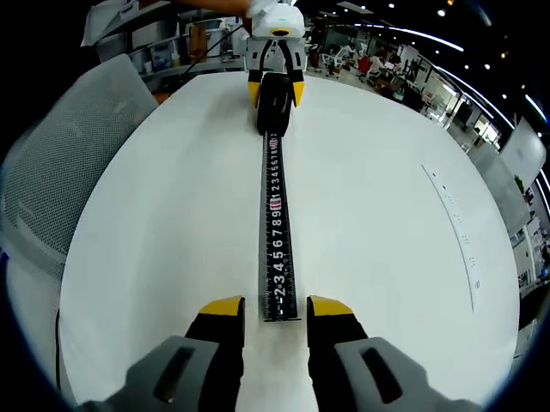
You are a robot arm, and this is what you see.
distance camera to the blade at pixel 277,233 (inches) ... 6.0
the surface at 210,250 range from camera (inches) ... 5.8
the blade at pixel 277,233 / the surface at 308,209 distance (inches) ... 1.9
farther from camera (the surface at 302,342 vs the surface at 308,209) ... surface at 308,209
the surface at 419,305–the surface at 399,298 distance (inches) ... 1.4
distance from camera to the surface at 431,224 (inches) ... 7.6
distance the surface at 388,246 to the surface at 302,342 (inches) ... 5.1
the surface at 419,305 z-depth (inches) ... 5.2
